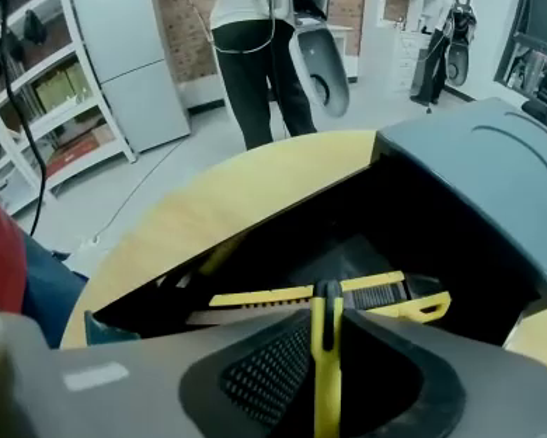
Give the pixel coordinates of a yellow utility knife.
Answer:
(324,390)

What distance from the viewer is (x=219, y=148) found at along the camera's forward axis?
163.3 centimetres

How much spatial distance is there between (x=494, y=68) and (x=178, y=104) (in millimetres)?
3480

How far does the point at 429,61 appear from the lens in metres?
1.441

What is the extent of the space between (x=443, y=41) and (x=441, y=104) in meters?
0.757

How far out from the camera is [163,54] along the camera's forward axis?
125.7cm

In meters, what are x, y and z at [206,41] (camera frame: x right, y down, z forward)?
(-0.729, -1.667, 1.681)

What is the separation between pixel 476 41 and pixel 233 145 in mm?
3165

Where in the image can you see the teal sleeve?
[504, 180]

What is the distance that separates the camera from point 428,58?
4.707 ft

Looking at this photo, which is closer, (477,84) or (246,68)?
(246,68)

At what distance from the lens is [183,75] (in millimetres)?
1864

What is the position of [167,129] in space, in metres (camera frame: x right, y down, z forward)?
(-0.924, -0.731, 1.695)

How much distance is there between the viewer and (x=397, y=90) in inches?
74.50

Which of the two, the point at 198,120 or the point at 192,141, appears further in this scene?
the point at 198,120

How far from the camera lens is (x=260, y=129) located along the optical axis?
3.757ft

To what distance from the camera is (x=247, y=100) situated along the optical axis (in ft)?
3.286

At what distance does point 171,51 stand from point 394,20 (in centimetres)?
252.0

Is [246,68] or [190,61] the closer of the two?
[246,68]
